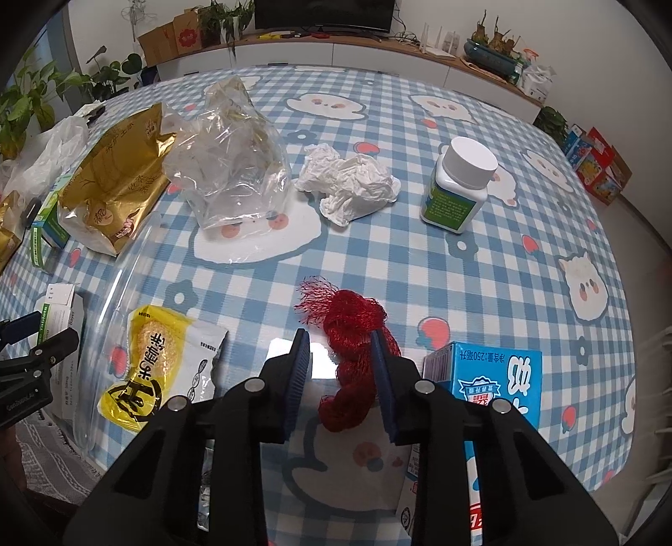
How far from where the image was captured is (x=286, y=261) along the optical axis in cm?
17.4

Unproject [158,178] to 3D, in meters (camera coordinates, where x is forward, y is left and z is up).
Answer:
(0.194, 0.182, 0.094)

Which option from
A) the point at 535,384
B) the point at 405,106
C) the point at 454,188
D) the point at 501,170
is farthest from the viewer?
the point at 405,106

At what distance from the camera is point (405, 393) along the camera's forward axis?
0.076 m

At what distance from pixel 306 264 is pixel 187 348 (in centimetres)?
9.6

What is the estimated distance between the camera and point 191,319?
14.3 centimetres

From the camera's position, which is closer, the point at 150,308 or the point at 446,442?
the point at 446,442

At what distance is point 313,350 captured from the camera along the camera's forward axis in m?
0.149

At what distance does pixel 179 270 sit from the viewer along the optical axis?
164 millimetres

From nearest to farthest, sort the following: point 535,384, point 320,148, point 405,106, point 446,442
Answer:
point 446,442, point 535,384, point 320,148, point 405,106

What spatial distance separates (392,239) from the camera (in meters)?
0.189

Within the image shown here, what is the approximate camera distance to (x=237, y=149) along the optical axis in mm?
150

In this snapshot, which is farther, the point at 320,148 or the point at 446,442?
the point at 320,148

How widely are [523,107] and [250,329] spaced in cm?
158.7

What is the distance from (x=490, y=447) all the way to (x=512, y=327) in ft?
0.459

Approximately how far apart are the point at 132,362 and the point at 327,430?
4.98 inches

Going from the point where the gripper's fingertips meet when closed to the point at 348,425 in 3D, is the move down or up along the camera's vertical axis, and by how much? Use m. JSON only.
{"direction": "down", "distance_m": 0.045}

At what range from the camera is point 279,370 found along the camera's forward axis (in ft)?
0.286

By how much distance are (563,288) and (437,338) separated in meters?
0.159

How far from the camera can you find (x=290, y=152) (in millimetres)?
228

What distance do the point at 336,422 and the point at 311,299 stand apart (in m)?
0.077

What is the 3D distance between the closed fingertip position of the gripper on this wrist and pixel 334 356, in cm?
2.3

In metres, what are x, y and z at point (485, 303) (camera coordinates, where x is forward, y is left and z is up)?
(0.171, -0.106, -0.022)

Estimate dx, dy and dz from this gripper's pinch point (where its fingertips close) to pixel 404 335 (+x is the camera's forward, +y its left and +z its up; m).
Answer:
(0.028, -0.038, -0.003)

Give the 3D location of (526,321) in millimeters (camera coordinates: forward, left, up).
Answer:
(166, -147, -39)

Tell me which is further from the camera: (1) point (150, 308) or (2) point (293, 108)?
(2) point (293, 108)

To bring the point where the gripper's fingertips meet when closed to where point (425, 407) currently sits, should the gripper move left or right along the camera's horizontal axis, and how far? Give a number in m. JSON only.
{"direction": "right", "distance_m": 0.024}
